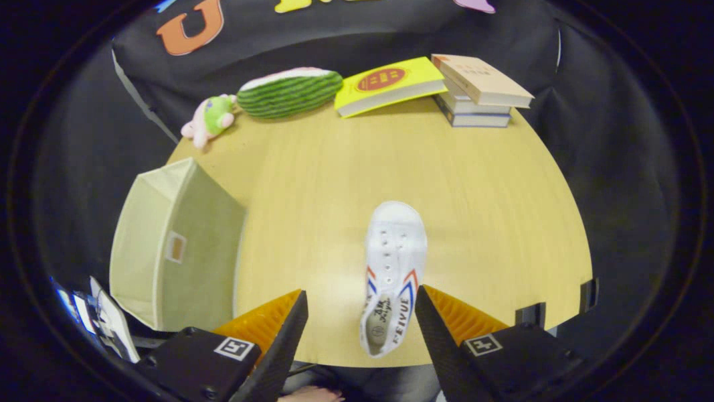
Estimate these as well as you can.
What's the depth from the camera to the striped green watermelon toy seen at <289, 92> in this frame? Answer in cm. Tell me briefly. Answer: 44.2 cm, roughly.
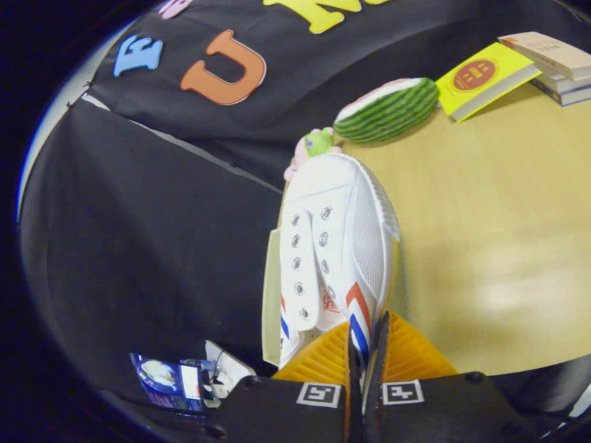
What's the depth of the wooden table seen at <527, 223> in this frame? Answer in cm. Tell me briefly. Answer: 21.9 cm, roughly.
